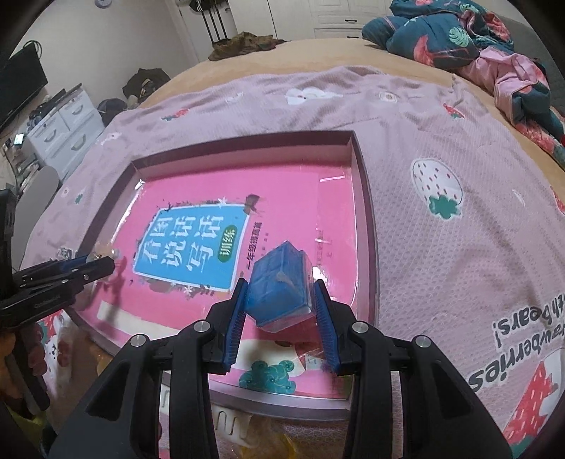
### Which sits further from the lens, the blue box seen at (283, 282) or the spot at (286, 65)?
My answer is the spot at (286, 65).

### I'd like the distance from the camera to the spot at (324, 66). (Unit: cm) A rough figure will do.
Estimated at 48 cm.

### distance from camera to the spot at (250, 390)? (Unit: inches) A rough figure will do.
Its depth is about 5 in.

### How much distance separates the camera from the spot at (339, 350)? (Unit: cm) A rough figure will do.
7 cm, roughly.

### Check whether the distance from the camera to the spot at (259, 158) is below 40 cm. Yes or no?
yes

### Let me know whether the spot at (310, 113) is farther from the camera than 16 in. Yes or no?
no

